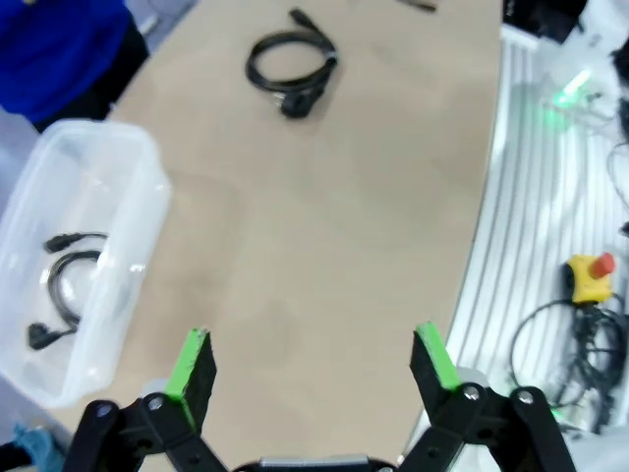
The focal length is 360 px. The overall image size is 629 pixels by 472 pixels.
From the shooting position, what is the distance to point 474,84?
0.489 m

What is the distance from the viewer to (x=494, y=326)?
0.525 metres

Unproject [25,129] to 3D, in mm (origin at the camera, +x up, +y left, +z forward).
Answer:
(731, 1874, 1688)

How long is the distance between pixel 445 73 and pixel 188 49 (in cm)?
44.0

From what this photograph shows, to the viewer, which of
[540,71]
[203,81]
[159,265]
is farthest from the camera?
[540,71]

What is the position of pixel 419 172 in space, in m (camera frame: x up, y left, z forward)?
(0.091, -0.138, 0.448)

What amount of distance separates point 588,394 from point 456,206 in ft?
1.329

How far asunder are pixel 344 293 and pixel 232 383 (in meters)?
0.168

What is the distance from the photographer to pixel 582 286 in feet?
1.548

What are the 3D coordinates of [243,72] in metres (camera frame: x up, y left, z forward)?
(0.268, 0.111, 0.515)

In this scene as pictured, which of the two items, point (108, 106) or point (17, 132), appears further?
point (17, 132)

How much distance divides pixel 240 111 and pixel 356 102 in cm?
16.9

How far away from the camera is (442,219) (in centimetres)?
42.8

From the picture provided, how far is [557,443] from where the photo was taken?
0.066 m

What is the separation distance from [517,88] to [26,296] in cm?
100.5

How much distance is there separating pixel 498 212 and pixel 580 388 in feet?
1.144

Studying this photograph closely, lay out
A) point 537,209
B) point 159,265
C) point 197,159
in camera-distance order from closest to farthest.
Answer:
point 159,265 < point 197,159 < point 537,209

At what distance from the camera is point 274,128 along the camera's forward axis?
1.570 feet

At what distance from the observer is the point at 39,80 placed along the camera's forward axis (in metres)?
0.468

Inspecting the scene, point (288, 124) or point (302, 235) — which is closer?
point (302, 235)

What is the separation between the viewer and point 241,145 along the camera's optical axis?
0.474 meters

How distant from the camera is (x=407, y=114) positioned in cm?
47.5

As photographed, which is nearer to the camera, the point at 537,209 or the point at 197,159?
the point at 197,159
